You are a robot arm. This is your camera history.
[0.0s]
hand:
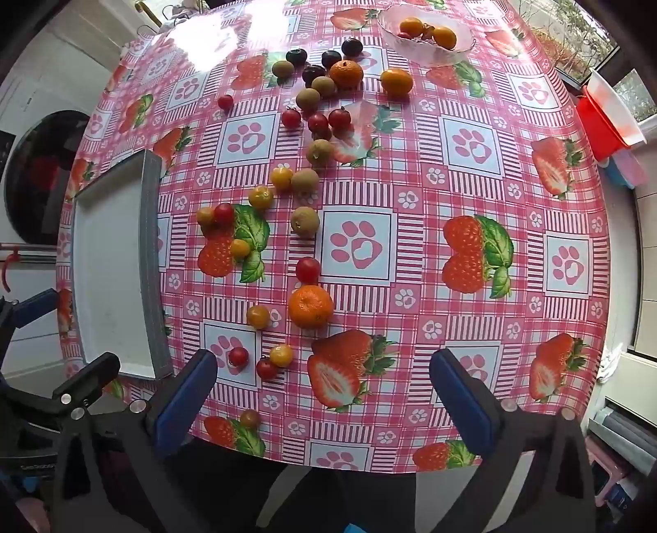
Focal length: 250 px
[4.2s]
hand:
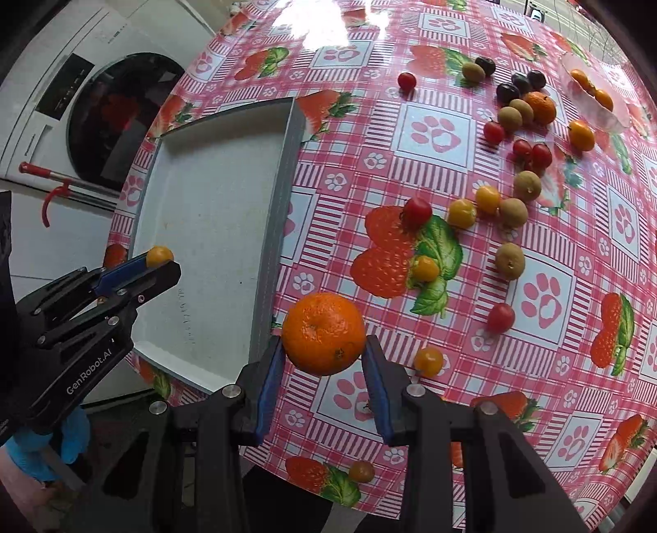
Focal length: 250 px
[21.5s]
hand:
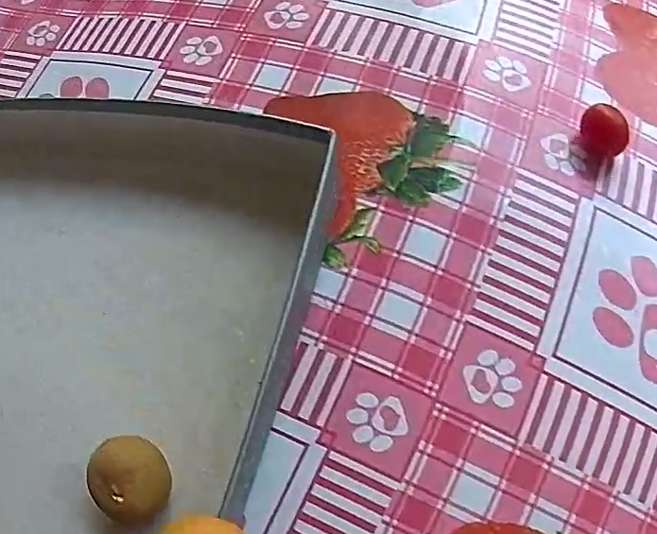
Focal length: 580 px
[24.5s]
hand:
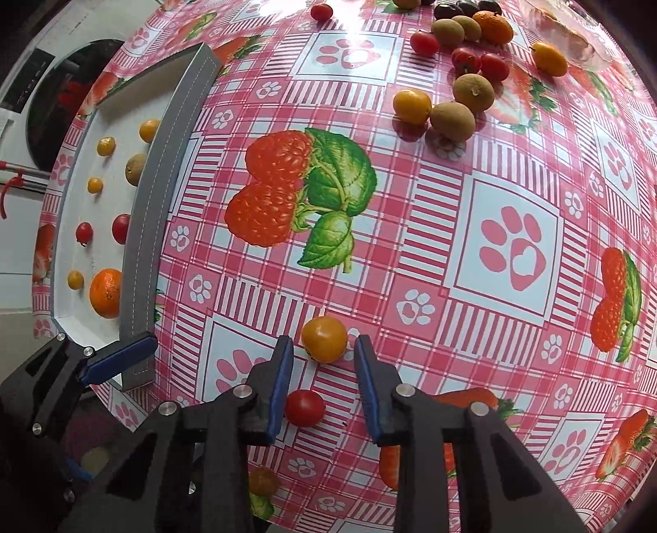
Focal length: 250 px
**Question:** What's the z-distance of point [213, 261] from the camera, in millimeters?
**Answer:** 149 mm.

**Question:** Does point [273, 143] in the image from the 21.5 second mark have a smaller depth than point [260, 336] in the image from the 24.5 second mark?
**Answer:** No.

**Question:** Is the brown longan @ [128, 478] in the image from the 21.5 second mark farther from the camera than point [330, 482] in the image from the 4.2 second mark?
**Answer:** No.

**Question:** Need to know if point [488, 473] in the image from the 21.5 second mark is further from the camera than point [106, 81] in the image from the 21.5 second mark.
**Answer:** No.

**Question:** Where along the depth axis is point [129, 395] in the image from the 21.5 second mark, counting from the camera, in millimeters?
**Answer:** 188 mm.

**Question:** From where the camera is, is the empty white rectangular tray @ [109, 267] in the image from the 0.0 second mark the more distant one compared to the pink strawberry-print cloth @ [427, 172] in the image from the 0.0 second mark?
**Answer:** Yes.

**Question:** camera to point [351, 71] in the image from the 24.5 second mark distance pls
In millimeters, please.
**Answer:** 131 mm.

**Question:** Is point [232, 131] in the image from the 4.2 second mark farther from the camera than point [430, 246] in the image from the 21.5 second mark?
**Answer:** Yes.

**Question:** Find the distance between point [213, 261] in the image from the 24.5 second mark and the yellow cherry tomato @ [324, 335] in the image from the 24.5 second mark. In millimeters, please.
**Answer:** 87 mm.

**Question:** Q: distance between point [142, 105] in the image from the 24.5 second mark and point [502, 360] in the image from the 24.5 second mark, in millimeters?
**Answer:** 389 mm.

